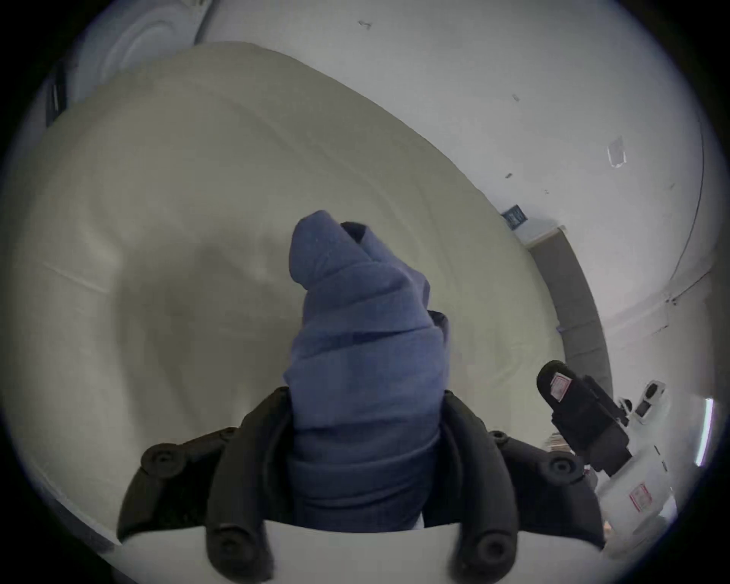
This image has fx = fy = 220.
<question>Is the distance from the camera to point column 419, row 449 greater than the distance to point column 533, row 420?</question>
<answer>No</answer>
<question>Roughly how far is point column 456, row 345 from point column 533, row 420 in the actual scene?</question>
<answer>38.6 cm</answer>
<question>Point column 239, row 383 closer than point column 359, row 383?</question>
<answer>No</answer>
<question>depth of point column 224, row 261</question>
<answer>15.2 cm</answer>
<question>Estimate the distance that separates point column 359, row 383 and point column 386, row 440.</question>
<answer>2.3 cm</answer>
